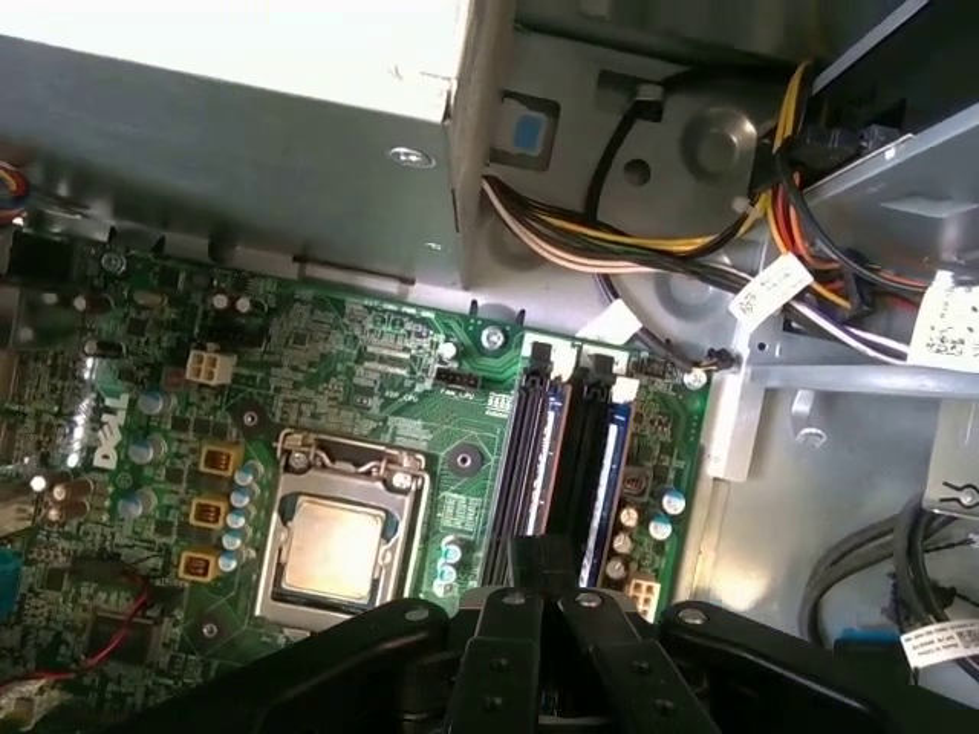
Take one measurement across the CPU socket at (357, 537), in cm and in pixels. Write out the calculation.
Actual size ≈ 5.0 cm
Opposite edges: (270, 525), (415, 546)
Apparent size = √((415 − 270)² + (546 − 525)²) = 147 px
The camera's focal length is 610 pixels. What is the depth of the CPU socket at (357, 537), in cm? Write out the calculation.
Distance from the camera = focal length × actual size ÷ apparent size = 610 × 5.0 ÷ 147 = 20.7 cm
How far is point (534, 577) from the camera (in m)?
0.135
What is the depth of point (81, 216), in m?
0.206
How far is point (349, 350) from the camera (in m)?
0.208
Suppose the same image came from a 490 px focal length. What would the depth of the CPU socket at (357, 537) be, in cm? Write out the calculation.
Distance from the camera = focal length × actual size ÷ apparent size = 490 × 5.0 ÷ 147 = 16.7 cm
